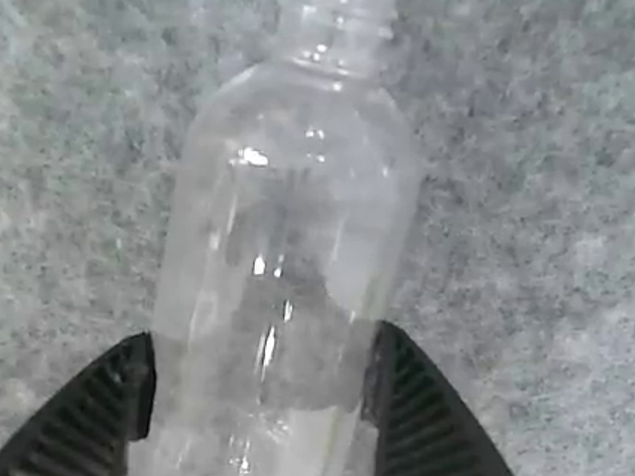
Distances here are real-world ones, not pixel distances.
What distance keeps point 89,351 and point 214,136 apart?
0.054 meters

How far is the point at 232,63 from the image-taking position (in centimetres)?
13.0

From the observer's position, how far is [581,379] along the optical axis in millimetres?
164

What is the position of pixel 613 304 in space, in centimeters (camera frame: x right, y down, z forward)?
(6.8, 1.5, 15.9)

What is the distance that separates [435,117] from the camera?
140mm

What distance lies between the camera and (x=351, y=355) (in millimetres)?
142

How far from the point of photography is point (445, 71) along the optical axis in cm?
13.8

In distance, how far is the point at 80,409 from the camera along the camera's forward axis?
4.11 inches

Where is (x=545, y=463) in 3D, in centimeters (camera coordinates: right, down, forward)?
(5.6, 5.5, 16.9)

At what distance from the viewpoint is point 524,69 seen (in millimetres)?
140

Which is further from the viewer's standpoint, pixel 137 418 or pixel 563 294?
pixel 563 294

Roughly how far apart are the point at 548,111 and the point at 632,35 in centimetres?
2.2

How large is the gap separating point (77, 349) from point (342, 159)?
2.71 inches

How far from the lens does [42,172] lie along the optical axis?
13.0 cm

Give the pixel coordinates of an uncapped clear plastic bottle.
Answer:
(291, 217)
